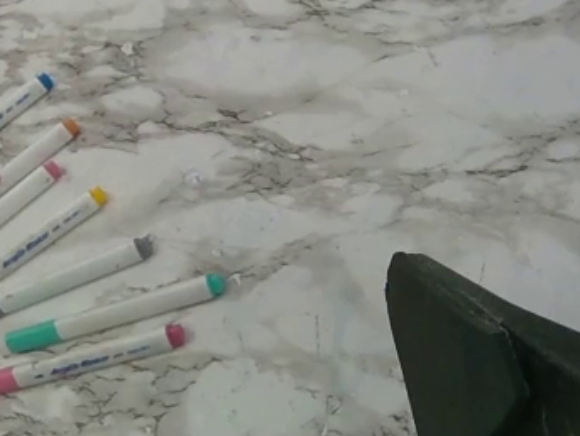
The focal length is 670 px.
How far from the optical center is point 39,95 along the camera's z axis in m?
0.437

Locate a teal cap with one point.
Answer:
(36, 335)

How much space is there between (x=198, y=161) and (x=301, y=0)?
136mm

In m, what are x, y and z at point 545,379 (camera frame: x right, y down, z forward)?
(0.031, 0.020, 0.086)

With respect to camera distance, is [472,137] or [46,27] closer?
[472,137]

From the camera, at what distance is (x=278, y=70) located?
41.7 centimetres

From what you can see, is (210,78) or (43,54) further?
(43,54)

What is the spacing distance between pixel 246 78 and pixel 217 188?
0.080 metres

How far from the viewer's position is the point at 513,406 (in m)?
0.093

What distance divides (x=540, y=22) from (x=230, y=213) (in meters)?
0.214

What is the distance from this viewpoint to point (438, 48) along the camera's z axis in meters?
0.404

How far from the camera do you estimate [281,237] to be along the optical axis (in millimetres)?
363

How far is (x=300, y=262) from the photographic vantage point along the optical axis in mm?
354

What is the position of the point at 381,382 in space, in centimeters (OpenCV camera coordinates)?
(4.2, 7.7, 32.1)

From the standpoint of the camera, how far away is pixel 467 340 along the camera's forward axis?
108mm

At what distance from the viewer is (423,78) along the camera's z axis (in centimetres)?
39.5

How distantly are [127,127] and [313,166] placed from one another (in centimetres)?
12.5

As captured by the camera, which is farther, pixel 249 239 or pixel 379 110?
pixel 379 110
